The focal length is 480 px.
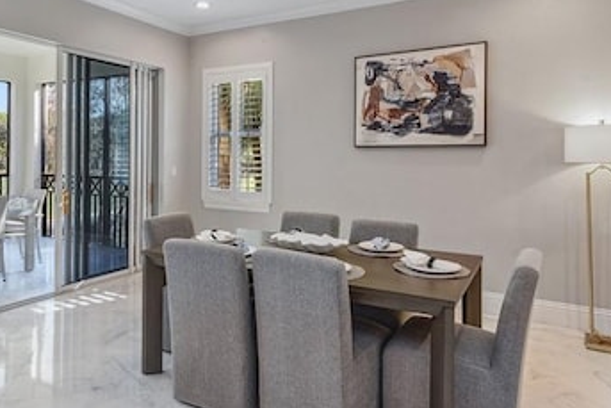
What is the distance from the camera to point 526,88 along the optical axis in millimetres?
3900

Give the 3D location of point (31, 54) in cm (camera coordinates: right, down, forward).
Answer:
(-425, -232, 697)

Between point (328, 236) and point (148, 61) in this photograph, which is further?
point (148, 61)

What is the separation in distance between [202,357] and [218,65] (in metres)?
3.73

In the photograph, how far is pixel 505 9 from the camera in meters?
3.91

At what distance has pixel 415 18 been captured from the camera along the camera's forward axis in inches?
168

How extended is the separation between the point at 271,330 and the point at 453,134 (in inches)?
104

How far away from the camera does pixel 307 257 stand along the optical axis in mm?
2064

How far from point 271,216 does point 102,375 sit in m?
2.57

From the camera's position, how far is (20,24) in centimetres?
368

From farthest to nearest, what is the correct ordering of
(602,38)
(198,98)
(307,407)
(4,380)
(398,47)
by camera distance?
(198,98) > (398,47) > (602,38) > (4,380) > (307,407)

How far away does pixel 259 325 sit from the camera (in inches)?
91.1

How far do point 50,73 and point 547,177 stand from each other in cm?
680

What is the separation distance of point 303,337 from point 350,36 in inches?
130

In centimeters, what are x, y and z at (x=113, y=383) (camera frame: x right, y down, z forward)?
(-112, 103, 280)

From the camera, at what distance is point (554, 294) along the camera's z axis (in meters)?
4.00

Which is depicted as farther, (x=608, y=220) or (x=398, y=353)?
(x=608, y=220)

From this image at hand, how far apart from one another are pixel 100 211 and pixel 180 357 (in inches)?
109

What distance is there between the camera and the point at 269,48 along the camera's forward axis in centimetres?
498

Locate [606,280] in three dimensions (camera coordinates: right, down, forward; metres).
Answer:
(2.24, 0.55, 3.82)

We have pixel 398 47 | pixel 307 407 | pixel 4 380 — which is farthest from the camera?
pixel 398 47

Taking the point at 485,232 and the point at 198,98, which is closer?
the point at 485,232

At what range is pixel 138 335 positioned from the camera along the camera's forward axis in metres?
3.54
